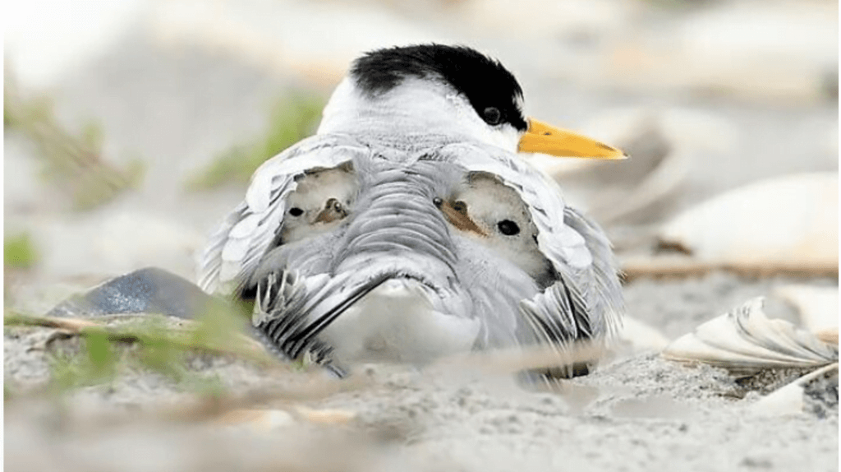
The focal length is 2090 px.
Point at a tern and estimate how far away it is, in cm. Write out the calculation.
Pixel: (416, 222)
Endpoints: (208, 242), (585, 215)
Span in the image = √((585 - 208)² + (242 - 215)²) = 378 px
Actual span ≈ 9.2 cm
Depth = focal length · actual span / span in the image = 2090 · 9.2 / 378 = 50.9 cm
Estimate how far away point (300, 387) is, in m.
0.451
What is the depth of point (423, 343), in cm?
47.1
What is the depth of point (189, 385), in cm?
43.9
